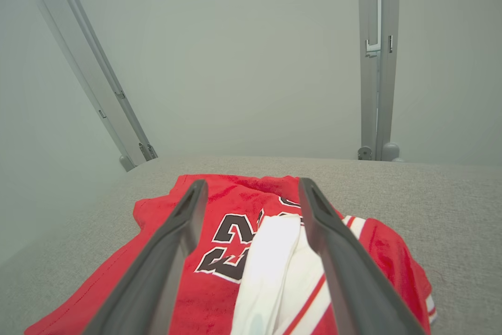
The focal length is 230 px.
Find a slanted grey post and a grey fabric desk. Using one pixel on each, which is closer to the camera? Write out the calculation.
Slanted grey post: pixel (101, 93), depth ~ 95.0 cm
Grey fabric desk: pixel (469, 224), depth ~ 21.9 cm
Compare the depths: 21.9 < 95.0
Closer to the camera: grey fabric desk
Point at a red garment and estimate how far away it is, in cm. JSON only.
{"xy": [237, 198], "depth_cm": 32.0}
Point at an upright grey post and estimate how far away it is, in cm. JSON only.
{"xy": [373, 84], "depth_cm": 54.7}
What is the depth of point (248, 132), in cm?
80.6
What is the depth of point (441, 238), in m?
0.214
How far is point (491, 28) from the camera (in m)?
0.397
